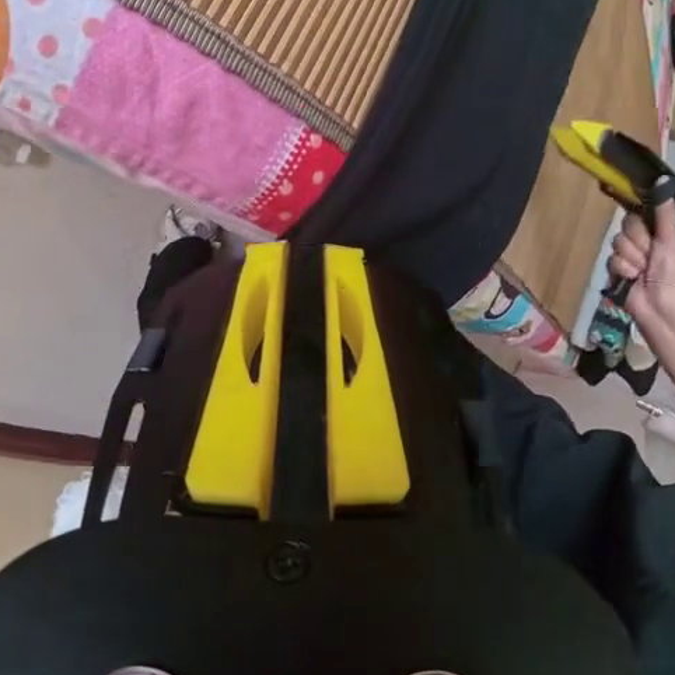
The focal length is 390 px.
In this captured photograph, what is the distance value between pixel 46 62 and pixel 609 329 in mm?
1087

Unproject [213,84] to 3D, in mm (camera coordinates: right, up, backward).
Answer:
(-63, 127, -165)

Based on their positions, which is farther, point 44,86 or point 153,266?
point 153,266

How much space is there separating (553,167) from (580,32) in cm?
20.0

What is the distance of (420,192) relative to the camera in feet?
0.971

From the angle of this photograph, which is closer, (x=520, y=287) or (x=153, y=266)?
(x=520, y=287)

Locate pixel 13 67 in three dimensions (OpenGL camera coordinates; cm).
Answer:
(-14.9, 11.5, -11.1)

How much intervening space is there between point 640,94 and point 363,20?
3.340 feet

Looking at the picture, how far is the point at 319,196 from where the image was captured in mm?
250

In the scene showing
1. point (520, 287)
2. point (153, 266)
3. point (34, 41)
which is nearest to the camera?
point (34, 41)

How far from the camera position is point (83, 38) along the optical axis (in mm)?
118

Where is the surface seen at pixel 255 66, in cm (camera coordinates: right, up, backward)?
(-4.2, 14.0, -17.0)

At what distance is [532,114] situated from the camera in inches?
13.95

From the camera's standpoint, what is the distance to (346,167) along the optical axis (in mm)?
240

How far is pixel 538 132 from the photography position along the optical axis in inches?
14.55

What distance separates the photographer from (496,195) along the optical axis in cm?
35.8

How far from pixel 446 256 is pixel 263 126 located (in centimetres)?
21.6

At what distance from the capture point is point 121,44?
129 millimetres

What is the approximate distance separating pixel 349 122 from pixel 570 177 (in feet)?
1.561

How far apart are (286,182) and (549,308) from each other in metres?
0.576

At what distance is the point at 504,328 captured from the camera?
564 millimetres

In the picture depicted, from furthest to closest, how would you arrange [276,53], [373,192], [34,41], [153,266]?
[153,266] > [373,192] > [276,53] > [34,41]
